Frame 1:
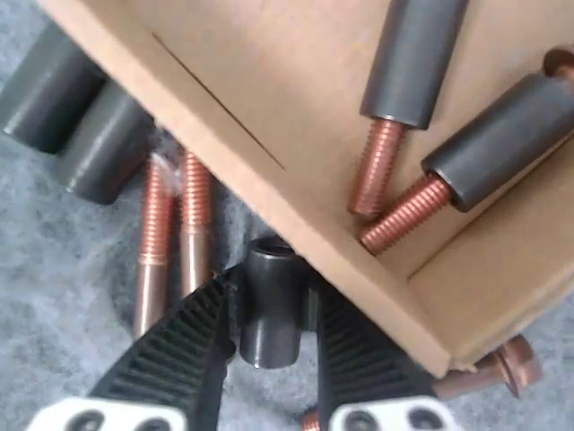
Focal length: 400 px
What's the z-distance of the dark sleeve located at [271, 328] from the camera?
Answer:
4.4 in.
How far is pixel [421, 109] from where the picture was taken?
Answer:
3.9 in.
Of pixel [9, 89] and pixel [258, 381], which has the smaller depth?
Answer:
Pixel [9, 89].
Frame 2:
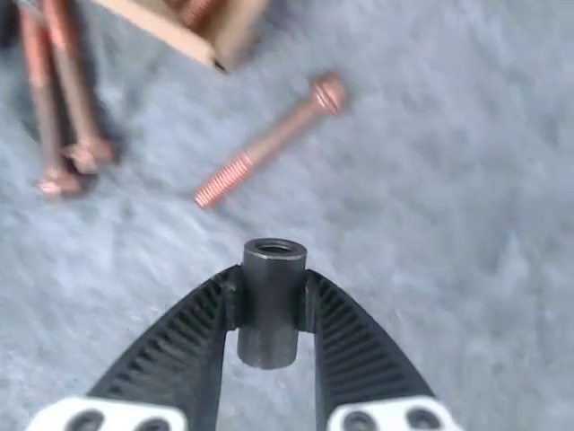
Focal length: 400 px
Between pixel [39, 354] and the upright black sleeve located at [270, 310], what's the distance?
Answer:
5.3 in.
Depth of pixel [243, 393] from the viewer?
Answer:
7.3 in.
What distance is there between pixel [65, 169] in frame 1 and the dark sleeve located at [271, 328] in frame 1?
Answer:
2.7 in.
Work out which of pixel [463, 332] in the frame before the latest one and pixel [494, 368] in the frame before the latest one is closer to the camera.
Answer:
Pixel [463, 332] in the frame before the latest one.
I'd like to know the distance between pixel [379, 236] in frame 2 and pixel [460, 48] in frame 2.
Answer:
3.3 in.
